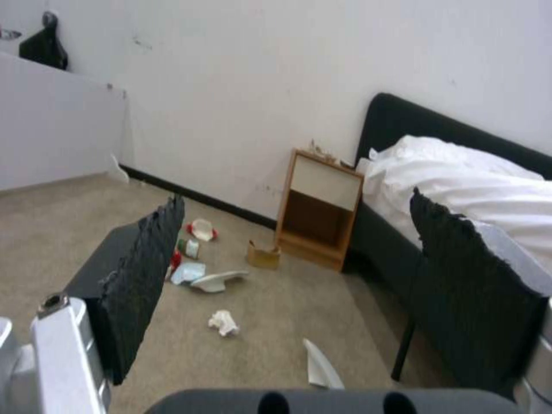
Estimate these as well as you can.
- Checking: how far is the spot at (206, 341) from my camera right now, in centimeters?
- 80.5 centimeters
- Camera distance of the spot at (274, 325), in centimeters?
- 97.6 centimeters
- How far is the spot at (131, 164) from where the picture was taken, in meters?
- 1.848 meters
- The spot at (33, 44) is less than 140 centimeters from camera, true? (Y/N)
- N
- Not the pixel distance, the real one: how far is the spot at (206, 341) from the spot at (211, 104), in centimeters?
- 129.0 centimeters
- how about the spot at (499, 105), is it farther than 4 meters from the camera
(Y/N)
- N
